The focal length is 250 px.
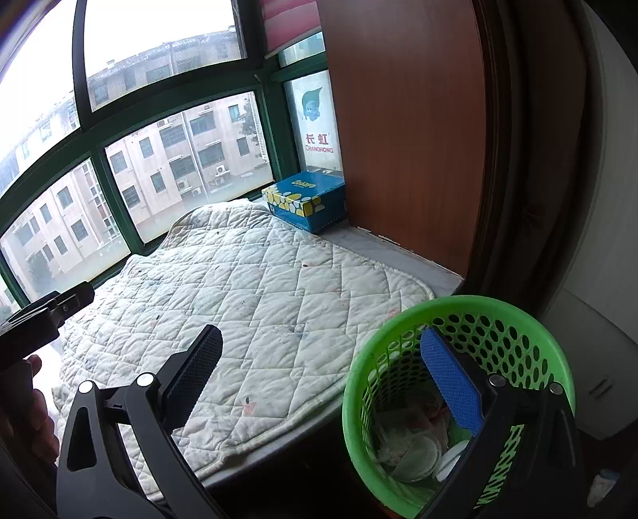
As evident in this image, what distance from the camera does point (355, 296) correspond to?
0.385 metres

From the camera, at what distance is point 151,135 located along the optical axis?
1.876 feet

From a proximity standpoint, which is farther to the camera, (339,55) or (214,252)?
(214,252)

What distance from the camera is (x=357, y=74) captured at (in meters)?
0.328

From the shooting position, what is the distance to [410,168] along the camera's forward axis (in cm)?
36.0

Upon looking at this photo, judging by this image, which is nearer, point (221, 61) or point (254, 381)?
point (254, 381)

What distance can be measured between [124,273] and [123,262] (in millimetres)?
102

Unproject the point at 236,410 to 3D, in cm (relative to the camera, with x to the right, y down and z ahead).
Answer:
(-10.8, 19.3, 25.5)

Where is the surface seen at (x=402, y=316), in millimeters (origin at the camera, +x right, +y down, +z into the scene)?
(93, 67, 268)

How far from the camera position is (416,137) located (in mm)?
319

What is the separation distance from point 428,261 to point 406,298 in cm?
11.2

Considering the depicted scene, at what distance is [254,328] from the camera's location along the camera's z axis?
36.7 centimetres

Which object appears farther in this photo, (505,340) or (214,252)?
(214,252)

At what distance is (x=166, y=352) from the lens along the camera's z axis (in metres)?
0.342

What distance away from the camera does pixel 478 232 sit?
31.4 cm

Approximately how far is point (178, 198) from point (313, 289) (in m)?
0.628

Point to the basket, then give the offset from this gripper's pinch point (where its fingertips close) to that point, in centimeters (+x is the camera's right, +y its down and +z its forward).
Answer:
(459, 311), offset (17.4, 3.2, 14.4)

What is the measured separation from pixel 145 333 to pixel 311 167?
3.389 feet
